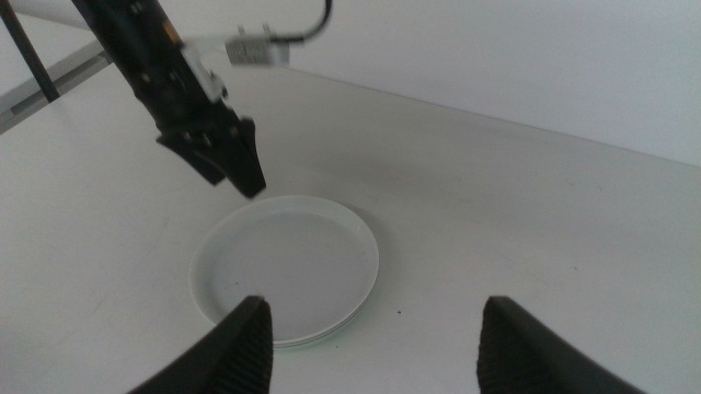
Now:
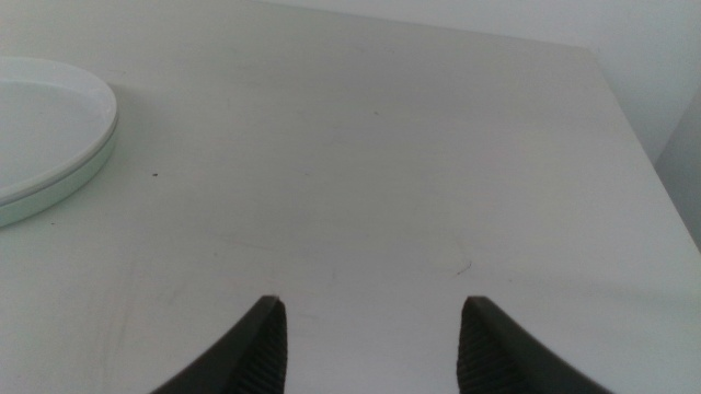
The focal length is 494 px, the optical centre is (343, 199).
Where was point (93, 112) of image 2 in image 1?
[357, 244]
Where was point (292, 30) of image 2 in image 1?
[510, 149]
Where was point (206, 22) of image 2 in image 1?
[436, 137]
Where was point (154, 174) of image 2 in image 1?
[399, 312]
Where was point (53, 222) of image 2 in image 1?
[337, 347]
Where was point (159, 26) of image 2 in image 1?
[399, 142]
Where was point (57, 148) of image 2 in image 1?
[336, 279]
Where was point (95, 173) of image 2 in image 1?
[360, 305]
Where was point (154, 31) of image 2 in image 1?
[396, 148]
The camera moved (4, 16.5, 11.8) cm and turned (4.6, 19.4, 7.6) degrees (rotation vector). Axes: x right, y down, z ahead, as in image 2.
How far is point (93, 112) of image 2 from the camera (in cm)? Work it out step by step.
Same point in image 1: (357, 244)
Lens distortion: small
With the camera's turn undone = (357, 244) rotated by (-4.6, -19.4, -7.6) degrees = (193, 297)
Shift in y = 297 - 112 = 185 px
Pixels from centre = 297 - 199 = 98 px
Depth = (focal length * move down - pixels from centre * move ahead) / shift = (494 * 16.5 - 98 * 11.8) / 185 = (8151 - 1156.4) / 185 = 6994.6 / 185 = 37.8 cm
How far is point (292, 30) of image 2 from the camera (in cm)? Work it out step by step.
Same point in image 1: (510, 149)
Lens distortion: small
With the camera's turn undone = (510, 149) rotated by (-4.6, -19.4, -7.6) degrees = (332, 181)
Shift in y = 181 - 30 = 151 px
Pixels from centre = 181 - 199 = -18 px
Depth = (focal length * move down - pixels from centre * move ahead) / shift = (494 * 16.5 - (-18) * 11.8) / 151 = (8151 - (-212.4)) / 151 = 8363.4 / 151 = 55.4 cm
